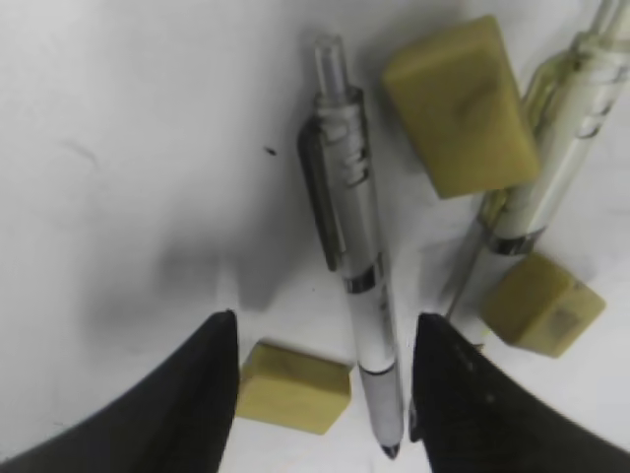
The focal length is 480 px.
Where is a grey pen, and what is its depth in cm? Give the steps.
Position in the image: (360, 266)
Endpoints: (324, 251), (382, 243)
Size in pixels = sqrt((382 - 324)^2 + (251 - 243)^2) = 59 px
Physical size ≈ 1.5 cm
Distance = focal length * physical size / size in pixels = 480 * 1.5 / 59 = 12.2 cm
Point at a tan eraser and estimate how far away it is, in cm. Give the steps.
Position in the image: (292, 386)
Endpoints: (286, 426), (302, 352)
Size in pixels = sqrt((302 - 286)^2 + (426 - 352)^2) = 76 px
Physical size ≈ 2.5 cm
Distance = focal length * physical size / size in pixels = 480 * 2.5 / 76 = 15.8 cm
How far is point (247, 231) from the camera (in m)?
0.126
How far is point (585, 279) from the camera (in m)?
0.142
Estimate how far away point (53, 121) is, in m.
0.106
